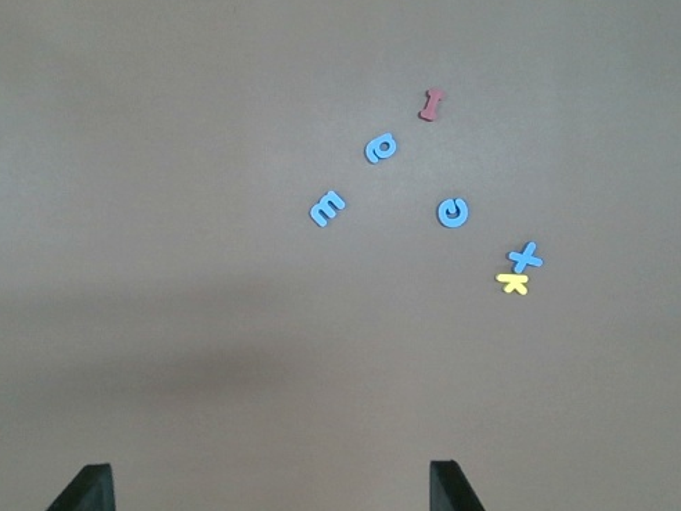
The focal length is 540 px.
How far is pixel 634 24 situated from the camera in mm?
587

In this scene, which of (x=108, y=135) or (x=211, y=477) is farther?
(x=211, y=477)

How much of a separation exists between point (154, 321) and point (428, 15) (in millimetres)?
448

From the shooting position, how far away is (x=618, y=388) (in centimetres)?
62.2

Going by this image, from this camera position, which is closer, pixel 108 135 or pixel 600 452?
pixel 108 135

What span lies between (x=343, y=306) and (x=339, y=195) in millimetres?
123

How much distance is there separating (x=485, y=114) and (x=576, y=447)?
395mm

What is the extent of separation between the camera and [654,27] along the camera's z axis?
0.59 m

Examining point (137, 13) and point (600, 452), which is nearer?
point (137, 13)

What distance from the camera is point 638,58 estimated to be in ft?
1.94

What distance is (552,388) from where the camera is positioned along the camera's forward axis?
0.62 metres

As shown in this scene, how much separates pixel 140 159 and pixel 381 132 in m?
0.27

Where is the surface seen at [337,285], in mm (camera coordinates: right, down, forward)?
(-5, 34, 600)

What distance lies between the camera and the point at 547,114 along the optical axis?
593mm

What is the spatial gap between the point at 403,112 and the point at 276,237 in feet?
0.63

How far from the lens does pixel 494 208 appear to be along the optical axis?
600 millimetres

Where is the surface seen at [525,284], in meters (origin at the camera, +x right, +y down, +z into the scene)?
(0.205, 0.033, 0.607)

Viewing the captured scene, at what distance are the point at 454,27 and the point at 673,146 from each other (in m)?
0.27

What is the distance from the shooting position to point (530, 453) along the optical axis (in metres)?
0.62

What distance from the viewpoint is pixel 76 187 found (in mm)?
579

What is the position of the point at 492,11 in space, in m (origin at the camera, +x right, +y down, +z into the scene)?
(0.159, -0.257, 0.581)
